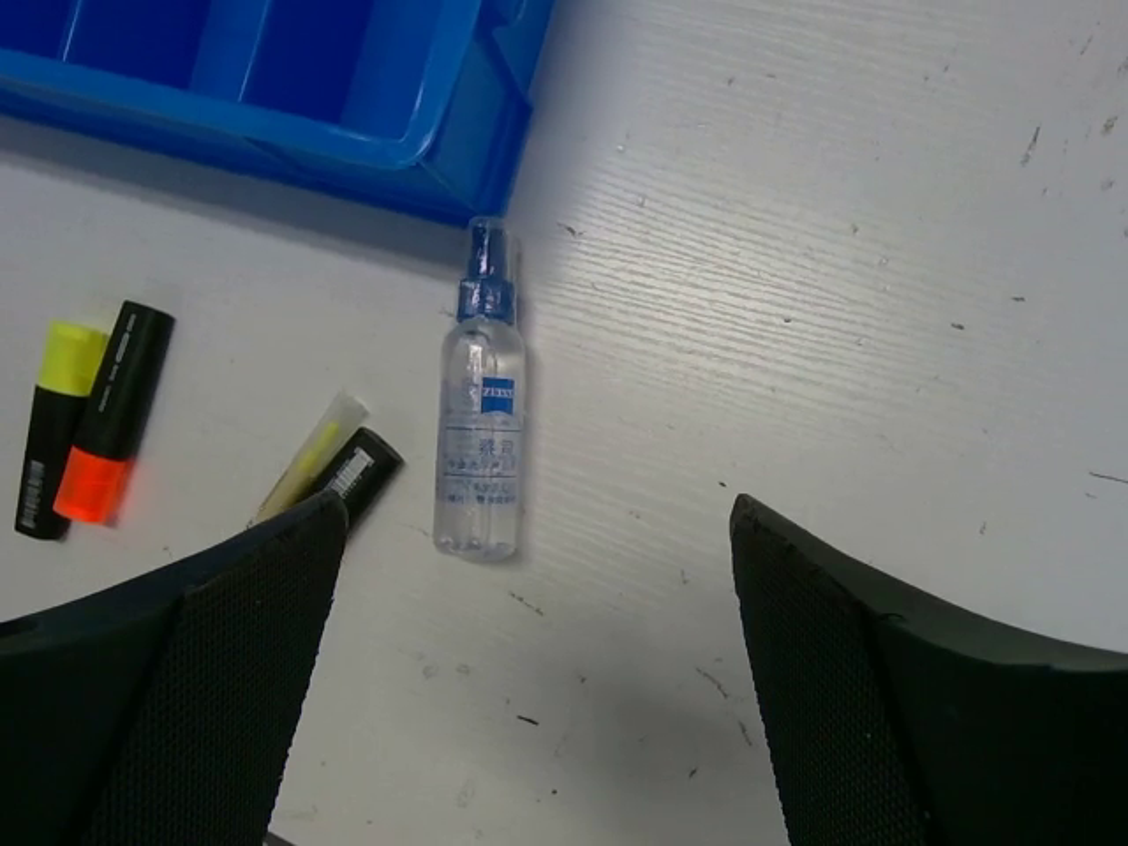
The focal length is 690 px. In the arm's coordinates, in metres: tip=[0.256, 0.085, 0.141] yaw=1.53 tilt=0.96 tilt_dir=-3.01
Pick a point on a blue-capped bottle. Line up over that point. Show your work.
Blue-capped bottle: pixel (483, 348)
Where the gripper would land: (624, 492)
Gap right in the picture ≈ -0.049 m
Gap up in the picture ≈ 0.054 m
Picture right, in the arm's axes = (cos(yaw), sin(yaw)) = (cos(1.53), sin(1.53)) = (0.041, 0.999)
Picture up, in the arm's axes = (-sin(yaw), cos(yaw)) = (-0.999, 0.041)
Move = gap right * picture right + gap up * picture up = -0.049 * (0.041, 0.999) + 0.054 * (-0.999, 0.041) = (-0.056, -0.047) m
Target = tip + move = (0.256, 0.085) + (-0.056, -0.047) = (0.200, 0.038) m
Length of the move = sqrt((-0.056)^2 + (-0.047)^2) = 0.073 m
Lined up before the move (within 0.02 m)? 0.073 >= 0.02, so no
